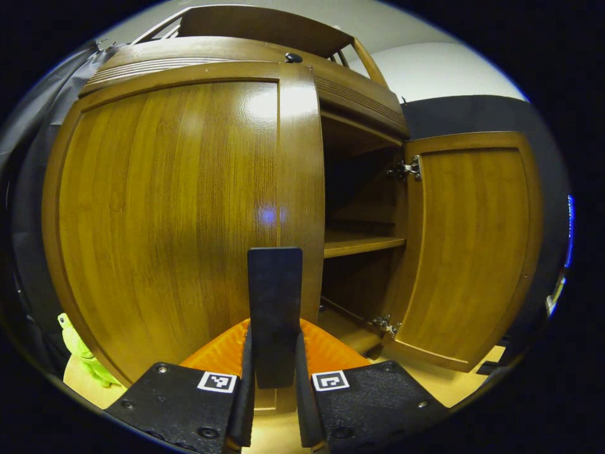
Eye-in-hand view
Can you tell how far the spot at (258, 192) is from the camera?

13.9 centimetres

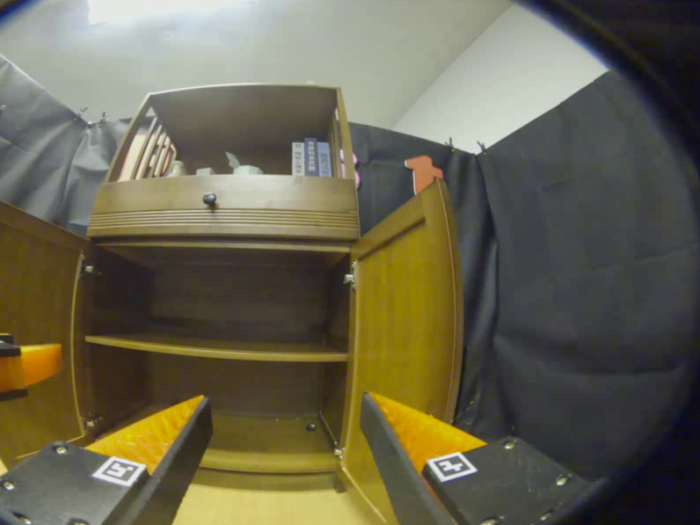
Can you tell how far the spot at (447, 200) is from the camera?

27.9 centimetres

